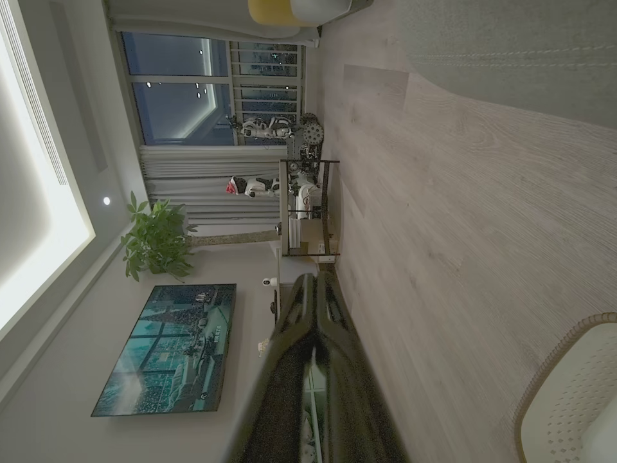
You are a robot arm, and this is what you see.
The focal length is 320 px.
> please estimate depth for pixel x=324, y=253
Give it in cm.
approximately 247.5 cm
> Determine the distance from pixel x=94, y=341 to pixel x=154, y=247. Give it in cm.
approximately 111.0 cm
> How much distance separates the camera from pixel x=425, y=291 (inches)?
approximately 42.5 in
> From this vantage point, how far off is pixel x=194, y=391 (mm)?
approximately 2225 mm
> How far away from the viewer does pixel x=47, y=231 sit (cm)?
approximately 305.5 cm
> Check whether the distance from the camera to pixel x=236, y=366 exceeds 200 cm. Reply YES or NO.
YES
